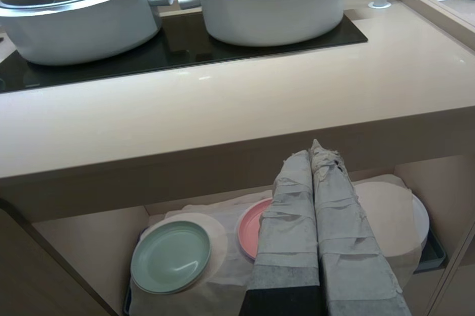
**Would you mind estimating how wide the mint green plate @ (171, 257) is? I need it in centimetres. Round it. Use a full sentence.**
The physical width of the mint green plate @ (171, 257) comes out to 19 cm.

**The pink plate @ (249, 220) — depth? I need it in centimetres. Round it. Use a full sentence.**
In camera coordinates, the pink plate @ (249, 220) has a depth of 84 cm.

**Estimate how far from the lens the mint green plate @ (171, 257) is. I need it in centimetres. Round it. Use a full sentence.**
The range from the camera to the mint green plate @ (171, 257) is 78 cm.

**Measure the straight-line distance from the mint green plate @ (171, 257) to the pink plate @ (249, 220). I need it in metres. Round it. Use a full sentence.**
A string stretched from the mint green plate @ (171, 257) to the pink plate @ (249, 220) would measure 0.21 m.

